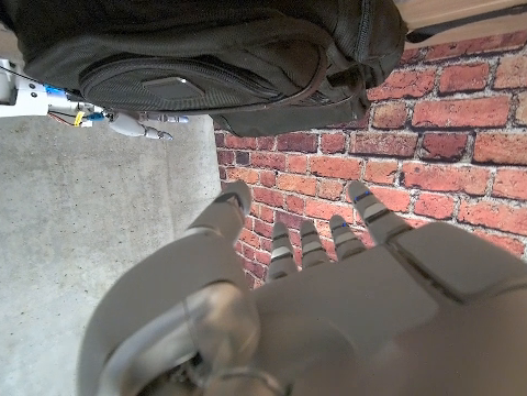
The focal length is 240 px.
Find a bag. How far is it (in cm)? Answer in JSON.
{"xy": [266, 64], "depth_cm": 17.5}
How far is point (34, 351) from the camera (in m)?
0.842
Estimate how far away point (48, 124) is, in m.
0.773
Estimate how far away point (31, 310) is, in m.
0.822
